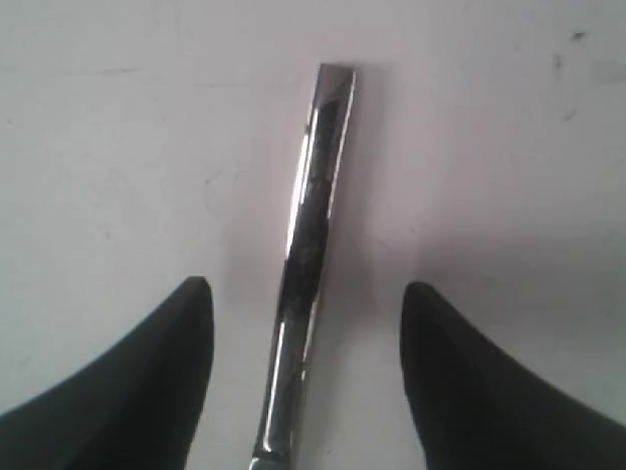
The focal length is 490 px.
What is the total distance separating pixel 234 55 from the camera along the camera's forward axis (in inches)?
5.20

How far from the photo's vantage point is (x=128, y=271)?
0.467 ft

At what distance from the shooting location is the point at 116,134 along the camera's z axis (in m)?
0.135

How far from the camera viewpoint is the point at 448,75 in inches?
5.19

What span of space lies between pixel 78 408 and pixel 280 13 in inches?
4.11

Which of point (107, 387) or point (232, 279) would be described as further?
point (232, 279)

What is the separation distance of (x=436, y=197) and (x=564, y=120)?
0.039m

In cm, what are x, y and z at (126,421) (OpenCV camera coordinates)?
(-2.8, 2.7, 7.5)

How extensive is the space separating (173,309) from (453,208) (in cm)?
7.9

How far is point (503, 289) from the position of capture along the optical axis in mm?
142

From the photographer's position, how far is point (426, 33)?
130 millimetres

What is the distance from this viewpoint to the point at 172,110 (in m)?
0.134

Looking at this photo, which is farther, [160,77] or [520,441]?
[160,77]

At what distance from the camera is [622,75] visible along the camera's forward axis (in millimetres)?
131

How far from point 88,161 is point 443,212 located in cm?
9.9

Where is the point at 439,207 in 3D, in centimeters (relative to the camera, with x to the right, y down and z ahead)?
(3.5, -0.8, 13.8)

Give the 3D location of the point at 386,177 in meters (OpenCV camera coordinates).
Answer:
(0.020, -0.016, 0.137)

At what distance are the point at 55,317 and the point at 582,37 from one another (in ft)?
0.538

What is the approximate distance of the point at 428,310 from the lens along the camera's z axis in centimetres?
10.8

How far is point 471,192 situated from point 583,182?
30 mm
